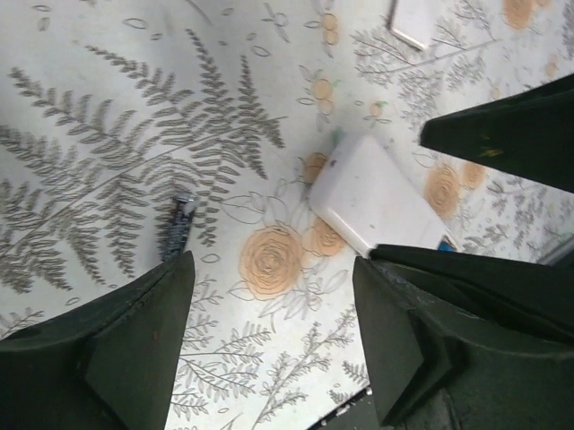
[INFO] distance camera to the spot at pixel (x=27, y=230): 14.7 centimetres
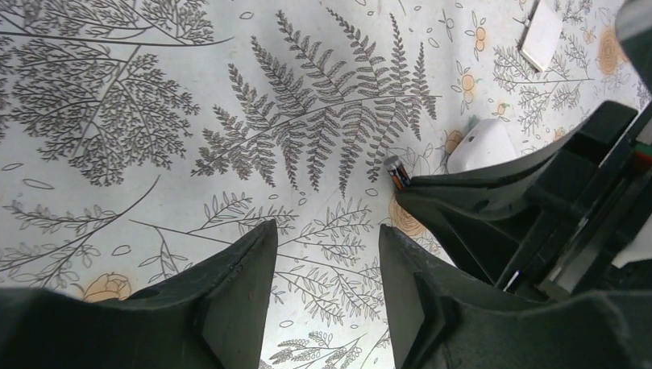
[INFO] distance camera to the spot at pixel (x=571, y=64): 30.6 centimetres
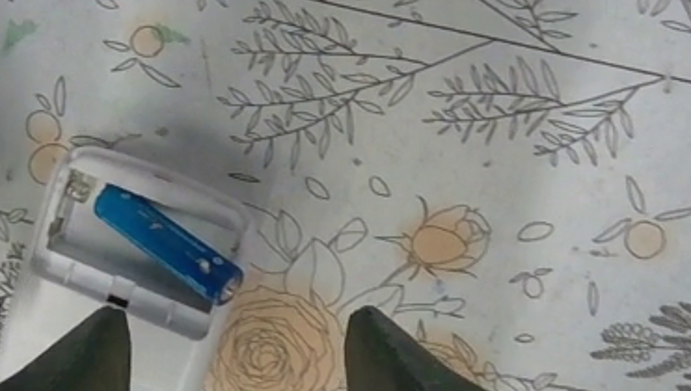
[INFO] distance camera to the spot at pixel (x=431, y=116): 20.3 centimetres
